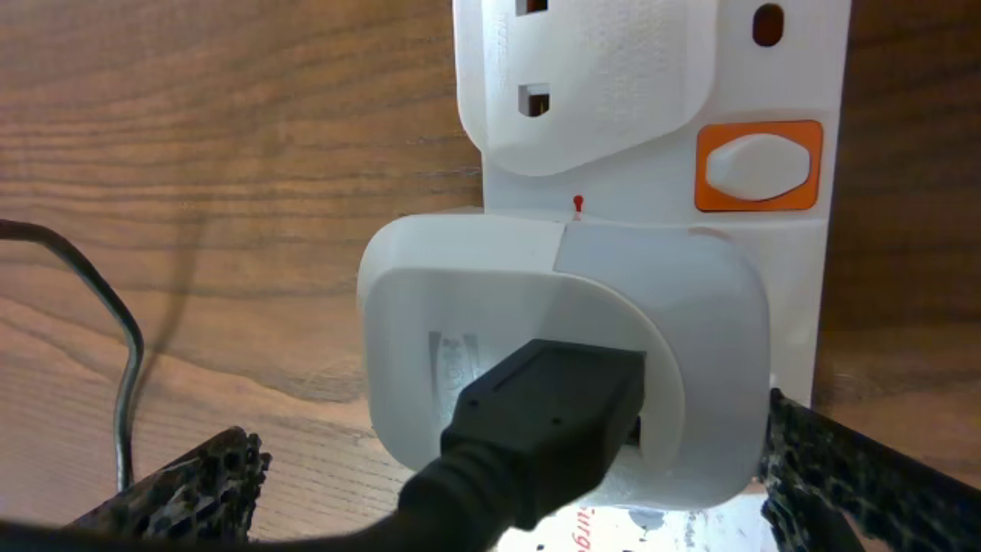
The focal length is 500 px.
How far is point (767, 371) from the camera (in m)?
0.07
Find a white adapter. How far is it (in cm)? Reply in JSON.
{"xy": [649, 106], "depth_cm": 8.7}
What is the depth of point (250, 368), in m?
0.18
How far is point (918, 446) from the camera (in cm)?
10.6
